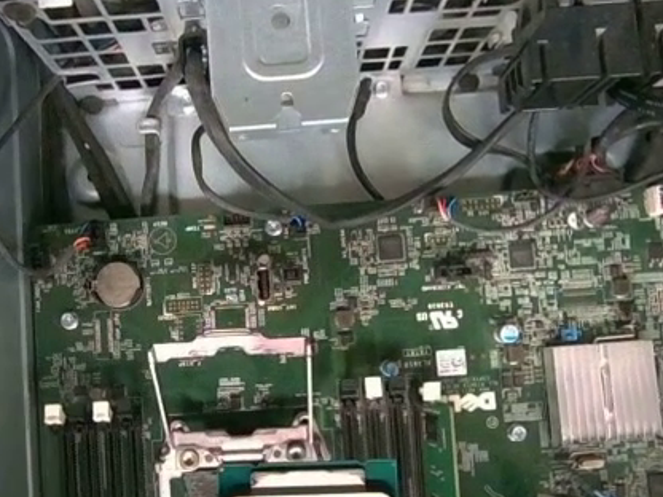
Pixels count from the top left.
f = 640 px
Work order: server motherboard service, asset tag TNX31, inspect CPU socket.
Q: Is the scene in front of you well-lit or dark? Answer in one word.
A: Well-lit
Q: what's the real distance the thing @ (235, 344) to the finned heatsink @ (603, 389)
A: about 16.0 centimetres
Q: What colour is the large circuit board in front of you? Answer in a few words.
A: It is green.
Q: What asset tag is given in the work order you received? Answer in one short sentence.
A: The asset tag is TNX31.
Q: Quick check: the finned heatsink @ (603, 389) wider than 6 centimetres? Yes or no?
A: no
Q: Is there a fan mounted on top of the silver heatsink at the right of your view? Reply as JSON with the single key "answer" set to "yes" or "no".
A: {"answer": "no"}
